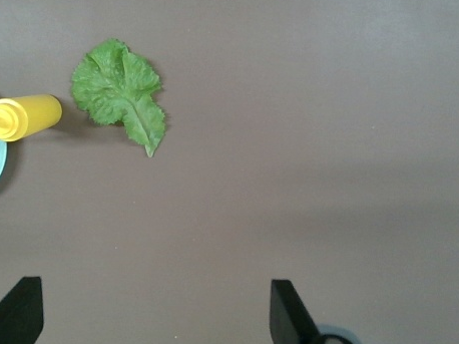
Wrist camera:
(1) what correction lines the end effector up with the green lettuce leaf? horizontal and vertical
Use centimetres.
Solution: left 8.4 cm / up 10.5 cm
